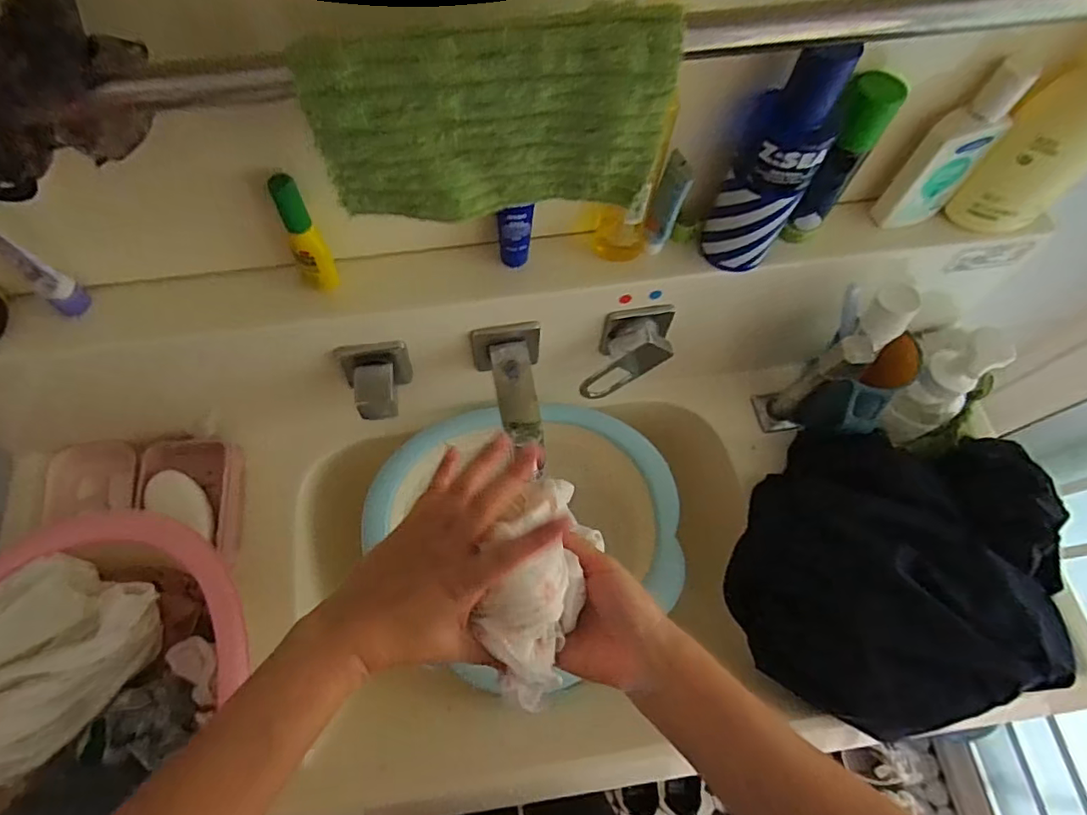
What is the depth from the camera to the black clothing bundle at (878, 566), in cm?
49.8
